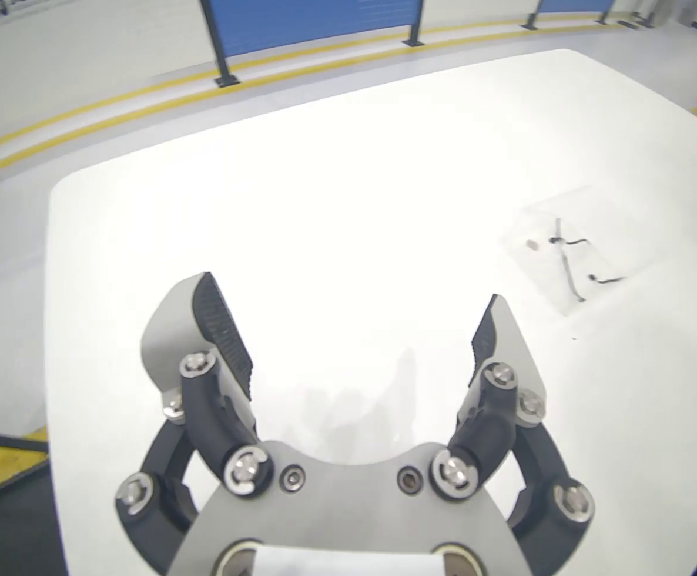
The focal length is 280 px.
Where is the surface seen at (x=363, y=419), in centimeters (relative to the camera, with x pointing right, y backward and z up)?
(1.0, -18.5, -8.6)

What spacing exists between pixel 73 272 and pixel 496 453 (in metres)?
0.33

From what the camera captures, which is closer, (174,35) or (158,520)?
(158,520)

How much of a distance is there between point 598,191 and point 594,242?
92 millimetres

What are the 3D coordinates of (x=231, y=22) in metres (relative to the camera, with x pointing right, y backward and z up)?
(-0.635, -1.399, 1.426)

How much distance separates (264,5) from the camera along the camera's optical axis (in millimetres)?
1421

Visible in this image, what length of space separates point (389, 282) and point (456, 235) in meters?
0.09

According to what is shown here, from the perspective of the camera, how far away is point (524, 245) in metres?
0.27

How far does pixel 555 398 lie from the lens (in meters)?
0.20

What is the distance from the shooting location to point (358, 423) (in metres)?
0.18

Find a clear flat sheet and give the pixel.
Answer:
(605, 227)

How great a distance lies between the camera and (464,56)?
6.709 feet

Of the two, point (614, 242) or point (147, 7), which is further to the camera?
point (147, 7)

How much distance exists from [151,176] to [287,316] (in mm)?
242

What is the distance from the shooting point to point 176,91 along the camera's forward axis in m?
1.35

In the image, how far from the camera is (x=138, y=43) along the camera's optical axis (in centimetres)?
113.8

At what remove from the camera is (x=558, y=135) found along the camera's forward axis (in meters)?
0.37

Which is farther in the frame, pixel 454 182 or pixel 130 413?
pixel 454 182
